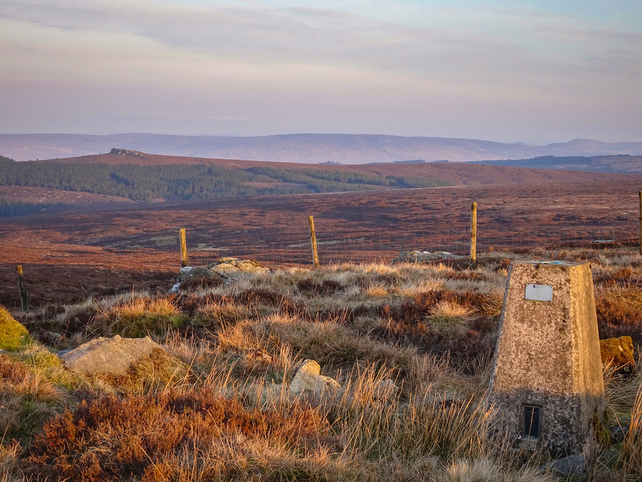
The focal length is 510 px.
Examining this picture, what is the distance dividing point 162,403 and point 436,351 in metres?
3.67

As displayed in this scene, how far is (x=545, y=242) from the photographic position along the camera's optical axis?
3375 centimetres

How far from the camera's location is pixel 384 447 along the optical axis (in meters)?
3.31

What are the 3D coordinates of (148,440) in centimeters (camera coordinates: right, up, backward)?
(-95, -110, -282)

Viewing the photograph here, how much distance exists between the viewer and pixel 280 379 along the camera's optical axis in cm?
490

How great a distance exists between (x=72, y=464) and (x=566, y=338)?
2.97m

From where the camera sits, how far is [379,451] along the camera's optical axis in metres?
3.33

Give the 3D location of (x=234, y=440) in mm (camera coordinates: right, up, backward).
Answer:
(-489, -1129, -2895)

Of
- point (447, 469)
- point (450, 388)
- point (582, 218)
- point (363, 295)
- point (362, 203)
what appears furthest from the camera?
point (362, 203)

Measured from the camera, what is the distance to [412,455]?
326cm

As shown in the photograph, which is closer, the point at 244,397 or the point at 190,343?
the point at 244,397

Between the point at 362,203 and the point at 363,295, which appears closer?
the point at 363,295

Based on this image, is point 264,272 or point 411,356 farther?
point 264,272

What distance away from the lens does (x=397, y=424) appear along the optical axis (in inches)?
138

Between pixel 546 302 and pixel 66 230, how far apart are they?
246 ft

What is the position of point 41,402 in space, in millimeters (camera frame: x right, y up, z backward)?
(-1989, -1148, -3625)

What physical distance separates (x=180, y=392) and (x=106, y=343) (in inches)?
53.5

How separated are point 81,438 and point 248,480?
1005mm

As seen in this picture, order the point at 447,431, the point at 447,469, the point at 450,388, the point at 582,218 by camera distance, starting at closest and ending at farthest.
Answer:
1. the point at 447,469
2. the point at 447,431
3. the point at 450,388
4. the point at 582,218

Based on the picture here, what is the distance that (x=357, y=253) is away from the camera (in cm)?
3544

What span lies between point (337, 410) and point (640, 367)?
3235 mm

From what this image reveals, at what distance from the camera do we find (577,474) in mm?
3168

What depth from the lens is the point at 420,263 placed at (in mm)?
16125
